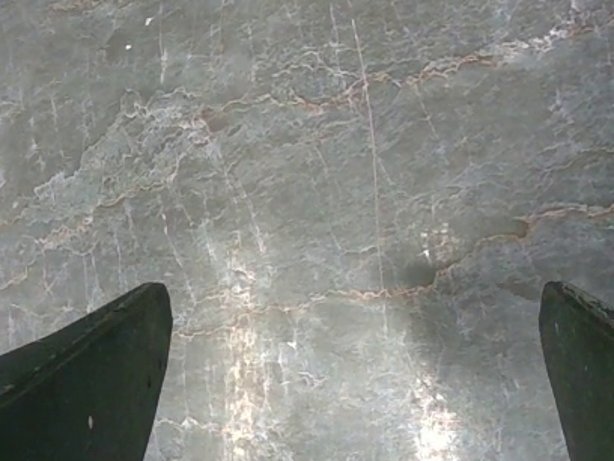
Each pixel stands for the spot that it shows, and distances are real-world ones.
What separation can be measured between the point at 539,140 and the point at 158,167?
0.451ft

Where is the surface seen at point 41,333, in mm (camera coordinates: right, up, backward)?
(-110, -43, -281)

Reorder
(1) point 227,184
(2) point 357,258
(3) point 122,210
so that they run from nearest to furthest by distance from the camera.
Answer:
(2) point 357,258, (1) point 227,184, (3) point 122,210

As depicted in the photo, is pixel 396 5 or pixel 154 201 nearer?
pixel 396 5

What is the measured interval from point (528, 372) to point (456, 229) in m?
0.043

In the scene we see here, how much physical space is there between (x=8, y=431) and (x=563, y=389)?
0.325 feet

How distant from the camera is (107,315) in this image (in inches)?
4.75

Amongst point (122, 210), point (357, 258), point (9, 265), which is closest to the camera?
point (357, 258)

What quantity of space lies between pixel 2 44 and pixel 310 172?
6.76 inches

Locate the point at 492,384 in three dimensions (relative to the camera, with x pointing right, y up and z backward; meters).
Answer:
(0.051, -0.042, -0.175)

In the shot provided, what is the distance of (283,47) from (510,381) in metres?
0.124

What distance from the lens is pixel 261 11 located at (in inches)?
8.51

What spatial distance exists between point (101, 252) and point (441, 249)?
0.140 metres

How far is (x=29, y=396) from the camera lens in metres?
0.089

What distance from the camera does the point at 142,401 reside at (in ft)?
0.432

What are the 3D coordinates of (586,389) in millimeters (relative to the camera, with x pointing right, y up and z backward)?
(51, -29, -114)

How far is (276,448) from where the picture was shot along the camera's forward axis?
0.215m

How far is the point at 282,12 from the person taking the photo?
0.212 metres

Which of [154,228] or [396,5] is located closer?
[396,5]

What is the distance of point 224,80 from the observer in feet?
0.738

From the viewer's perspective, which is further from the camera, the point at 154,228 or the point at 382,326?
the point at 154,228

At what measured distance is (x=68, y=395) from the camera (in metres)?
0.100

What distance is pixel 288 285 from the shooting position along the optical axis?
211 mm
